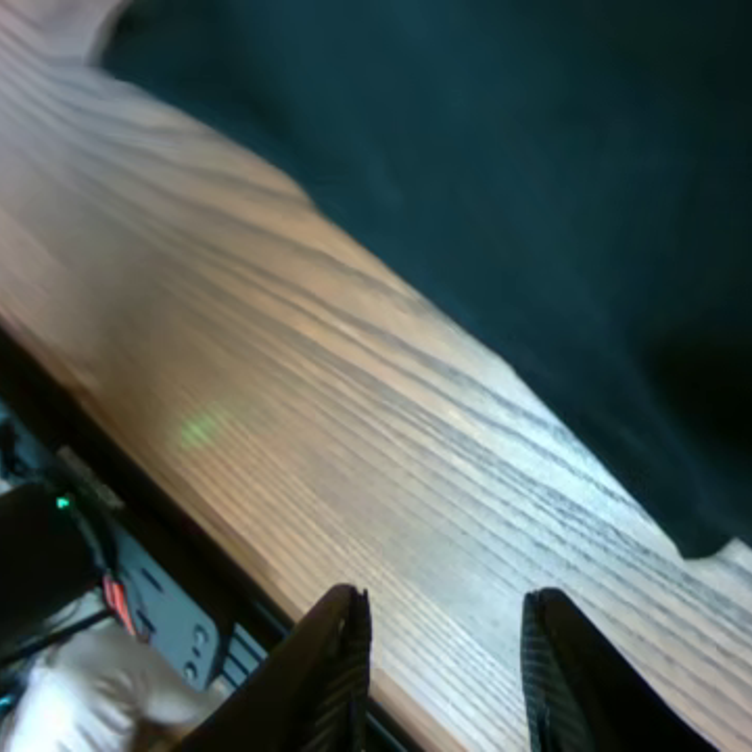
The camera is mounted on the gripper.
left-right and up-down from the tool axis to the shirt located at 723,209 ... Right: 58 millimetres; up: 44 millimetres
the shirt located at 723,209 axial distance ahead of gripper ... 70 millimetres
